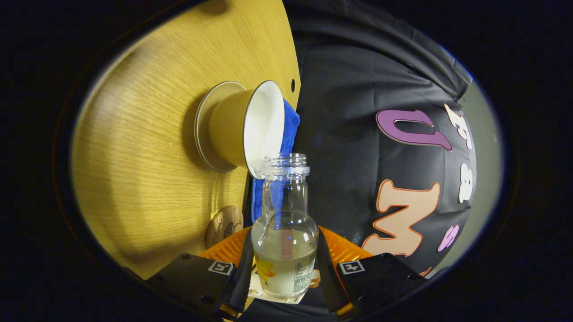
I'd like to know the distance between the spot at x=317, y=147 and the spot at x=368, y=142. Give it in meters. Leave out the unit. 0.202
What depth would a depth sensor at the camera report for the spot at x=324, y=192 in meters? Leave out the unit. 0.471
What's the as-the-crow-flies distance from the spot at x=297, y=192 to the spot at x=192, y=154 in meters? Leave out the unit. 0.104
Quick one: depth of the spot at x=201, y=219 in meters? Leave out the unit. 0.126
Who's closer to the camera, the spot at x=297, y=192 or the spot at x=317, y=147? spot at x=297, y=192
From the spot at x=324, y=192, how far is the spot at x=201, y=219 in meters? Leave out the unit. 0.414
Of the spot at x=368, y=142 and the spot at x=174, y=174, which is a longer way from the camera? spot at x=368, y=142
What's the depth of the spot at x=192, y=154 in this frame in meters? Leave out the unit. 0.111
